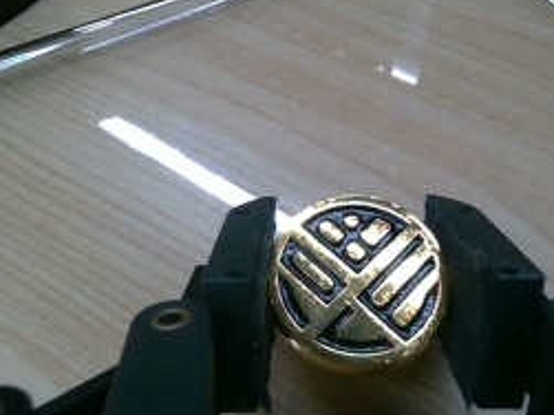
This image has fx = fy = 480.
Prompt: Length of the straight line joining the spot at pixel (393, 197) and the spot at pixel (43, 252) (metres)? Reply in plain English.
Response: It's about 0.093 m.

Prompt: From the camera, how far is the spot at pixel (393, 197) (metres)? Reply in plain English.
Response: I'd say 0.128 m.

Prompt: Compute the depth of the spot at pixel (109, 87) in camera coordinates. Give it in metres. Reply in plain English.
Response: Roughly 0.157 m from the viewpoint.

